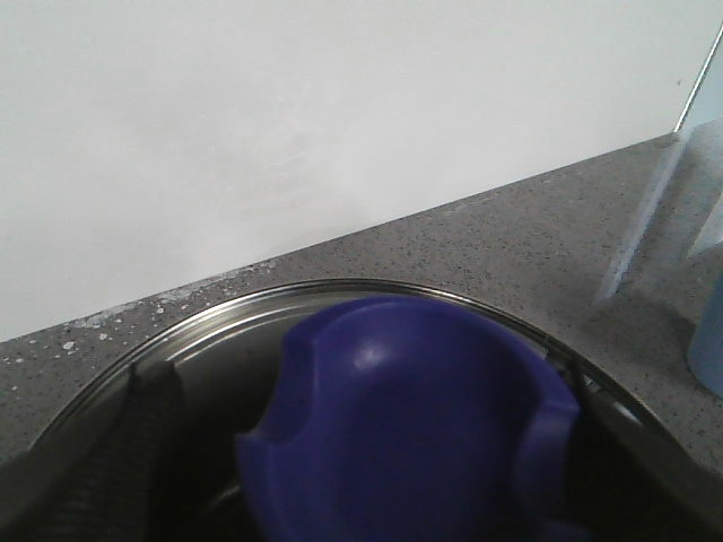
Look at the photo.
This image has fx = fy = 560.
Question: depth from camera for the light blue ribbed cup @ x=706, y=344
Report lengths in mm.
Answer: 356

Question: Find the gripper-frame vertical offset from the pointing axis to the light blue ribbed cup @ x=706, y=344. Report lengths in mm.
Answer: 110 down

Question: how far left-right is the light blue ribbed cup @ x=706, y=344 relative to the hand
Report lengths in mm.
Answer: 221 to the right

